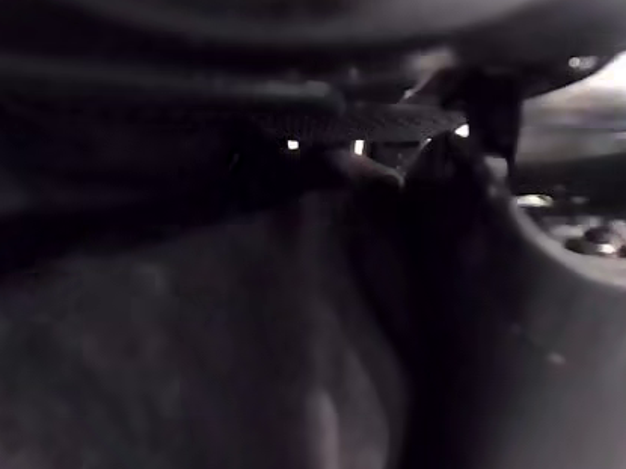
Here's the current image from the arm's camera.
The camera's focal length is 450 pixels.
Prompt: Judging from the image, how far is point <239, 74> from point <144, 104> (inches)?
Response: That's roughly 0.6 in.

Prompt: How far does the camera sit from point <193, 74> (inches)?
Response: Roughly 2.3 in from the viewpoint.

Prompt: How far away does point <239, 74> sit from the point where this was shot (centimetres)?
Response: 6.0 cm or so.

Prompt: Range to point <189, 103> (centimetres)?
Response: I'd say 6.5 cm.

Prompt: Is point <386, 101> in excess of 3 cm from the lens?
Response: yes

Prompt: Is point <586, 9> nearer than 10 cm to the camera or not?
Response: yes

